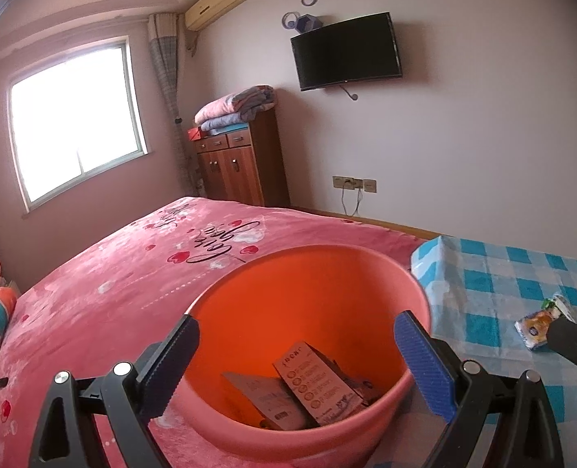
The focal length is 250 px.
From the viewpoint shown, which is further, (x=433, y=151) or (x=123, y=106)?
(x=123, y=106)

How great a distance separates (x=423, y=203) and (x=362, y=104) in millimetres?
754

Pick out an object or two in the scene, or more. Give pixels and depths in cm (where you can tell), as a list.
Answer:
- orange plastic bin (312,440): 9.7 cm
- TV (347,50): 117.8 cm
- wooden cabinet (239,164): 195.7 cm
- snack packet (534,331)
- pink blanket (137,286): 69.7 cm

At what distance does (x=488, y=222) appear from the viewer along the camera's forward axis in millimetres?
1183

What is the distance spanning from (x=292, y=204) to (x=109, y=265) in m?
1.597

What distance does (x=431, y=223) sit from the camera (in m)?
1.467

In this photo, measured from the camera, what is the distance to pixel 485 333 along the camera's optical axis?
243mm

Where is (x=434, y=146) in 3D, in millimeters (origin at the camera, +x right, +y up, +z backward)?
(860, 537, -1242)

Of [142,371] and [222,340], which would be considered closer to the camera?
[142,371]

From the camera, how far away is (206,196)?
2498mm

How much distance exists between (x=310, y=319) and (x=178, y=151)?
2564mm

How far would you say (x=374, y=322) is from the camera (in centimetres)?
25.5

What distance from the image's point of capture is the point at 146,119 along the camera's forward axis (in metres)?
2.088

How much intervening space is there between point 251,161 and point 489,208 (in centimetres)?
169.3

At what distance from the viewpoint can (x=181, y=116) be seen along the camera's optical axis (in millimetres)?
2316

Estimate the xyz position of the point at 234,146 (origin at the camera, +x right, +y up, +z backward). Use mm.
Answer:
(-438, 710, -1897)

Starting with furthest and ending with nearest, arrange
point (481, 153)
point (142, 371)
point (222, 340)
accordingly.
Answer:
point (481, 153)
point (222, 340)
point (142, 371)

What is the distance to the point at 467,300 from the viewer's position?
30.6cm
